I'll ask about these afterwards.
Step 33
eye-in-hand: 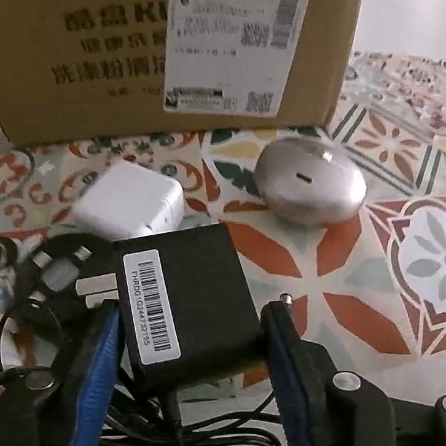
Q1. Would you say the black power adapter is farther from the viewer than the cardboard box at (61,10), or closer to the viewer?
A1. Closer

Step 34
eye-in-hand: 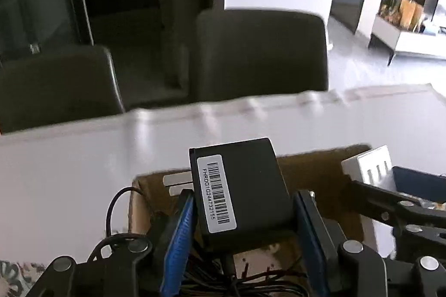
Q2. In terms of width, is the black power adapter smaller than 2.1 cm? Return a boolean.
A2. False

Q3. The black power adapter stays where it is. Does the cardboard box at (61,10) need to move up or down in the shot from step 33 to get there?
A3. Down

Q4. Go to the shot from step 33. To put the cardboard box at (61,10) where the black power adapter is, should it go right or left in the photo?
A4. Right

